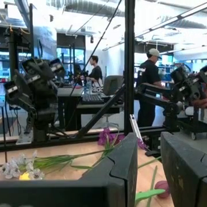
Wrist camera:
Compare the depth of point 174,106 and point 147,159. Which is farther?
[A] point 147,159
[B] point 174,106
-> [B]
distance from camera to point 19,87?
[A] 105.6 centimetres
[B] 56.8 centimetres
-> [B]
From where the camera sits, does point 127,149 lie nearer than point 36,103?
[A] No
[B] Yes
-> [B]
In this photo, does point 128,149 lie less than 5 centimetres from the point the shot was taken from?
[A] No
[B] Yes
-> [A]
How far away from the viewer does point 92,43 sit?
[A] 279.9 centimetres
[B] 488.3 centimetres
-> [B]
